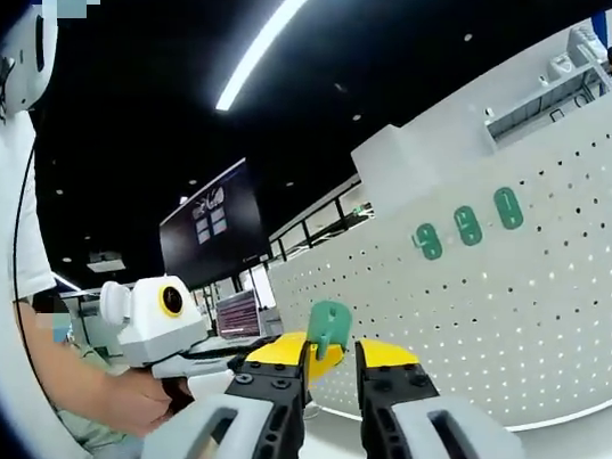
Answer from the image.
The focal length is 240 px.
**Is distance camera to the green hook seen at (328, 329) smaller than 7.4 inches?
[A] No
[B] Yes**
[B]

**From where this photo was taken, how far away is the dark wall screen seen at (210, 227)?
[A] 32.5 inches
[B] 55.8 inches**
[A]

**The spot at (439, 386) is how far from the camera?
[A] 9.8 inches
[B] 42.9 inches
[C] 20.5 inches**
[A]

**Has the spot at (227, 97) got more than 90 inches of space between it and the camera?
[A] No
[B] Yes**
[A]

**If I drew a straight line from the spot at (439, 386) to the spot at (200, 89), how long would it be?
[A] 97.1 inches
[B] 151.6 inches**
[A]

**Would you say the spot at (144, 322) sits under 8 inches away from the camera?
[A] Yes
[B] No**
[A]

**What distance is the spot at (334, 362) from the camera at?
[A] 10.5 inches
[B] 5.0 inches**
[B]

